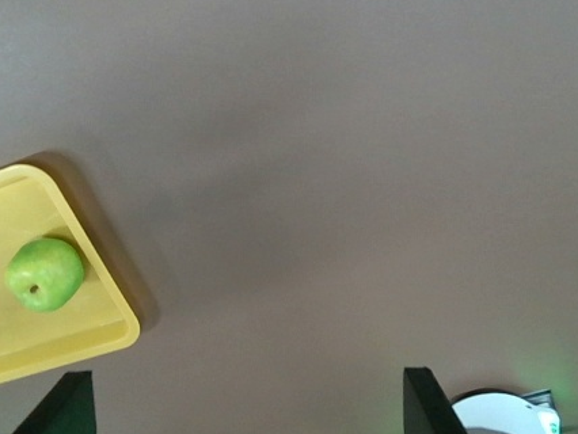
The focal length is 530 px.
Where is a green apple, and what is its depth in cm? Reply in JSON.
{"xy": [46, 270], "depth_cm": 57.2}
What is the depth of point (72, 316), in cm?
68.0
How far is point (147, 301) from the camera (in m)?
0.668
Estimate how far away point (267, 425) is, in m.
0.757
